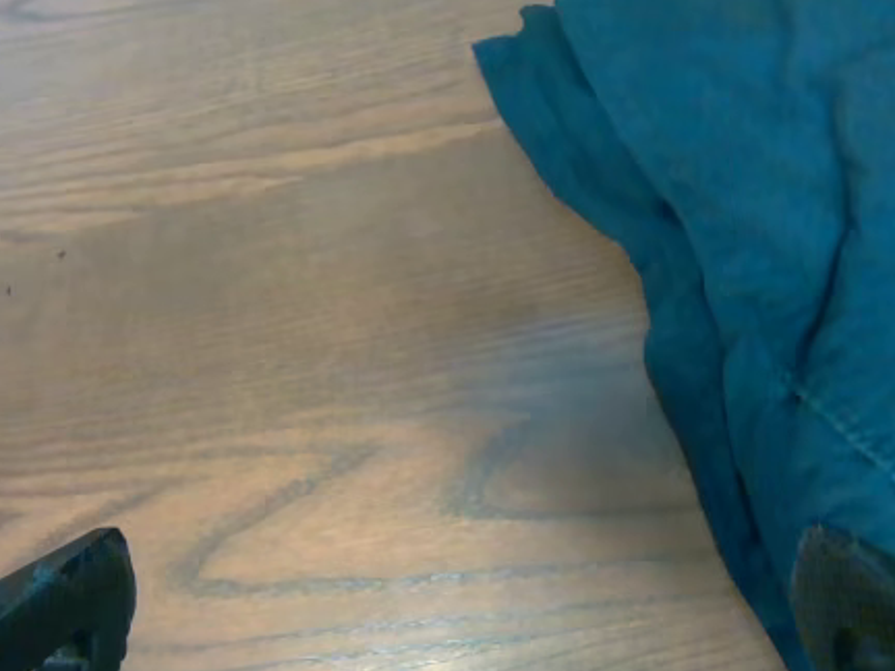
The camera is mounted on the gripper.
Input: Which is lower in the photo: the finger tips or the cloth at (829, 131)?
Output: The finger tips.
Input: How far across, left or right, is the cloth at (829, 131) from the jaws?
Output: Right by 7.5 inches.
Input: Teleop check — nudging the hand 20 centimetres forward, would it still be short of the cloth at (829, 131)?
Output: Yep.
